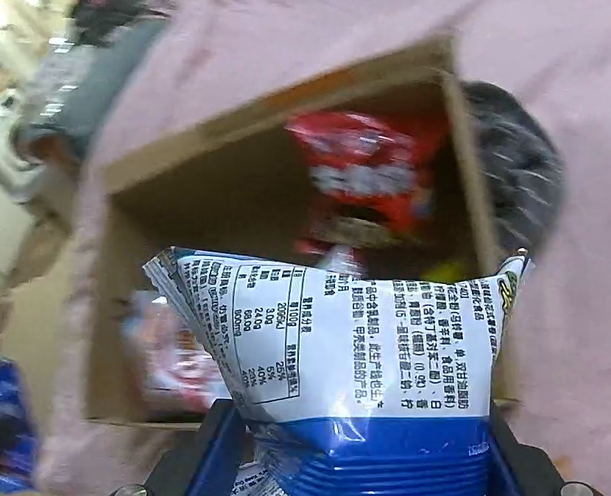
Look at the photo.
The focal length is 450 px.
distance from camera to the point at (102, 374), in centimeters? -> approximately 30.3 cm
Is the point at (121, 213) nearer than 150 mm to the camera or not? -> no
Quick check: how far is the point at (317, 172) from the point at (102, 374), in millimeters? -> approximately 211 mm
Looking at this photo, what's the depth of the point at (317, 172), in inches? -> approximately 10.5 in
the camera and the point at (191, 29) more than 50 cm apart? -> yes
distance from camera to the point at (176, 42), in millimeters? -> approximately 714 mm
